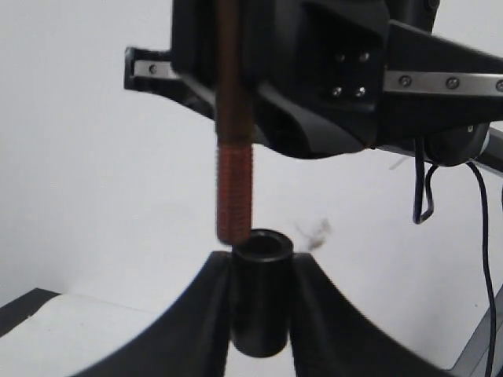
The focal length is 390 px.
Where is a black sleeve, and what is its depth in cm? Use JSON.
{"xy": [261, 301], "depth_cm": 10.3}
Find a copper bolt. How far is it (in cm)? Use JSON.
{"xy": [234, 197], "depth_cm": 8.9}
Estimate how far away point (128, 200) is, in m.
0.750
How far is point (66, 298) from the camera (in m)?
0.797
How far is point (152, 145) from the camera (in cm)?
71.1
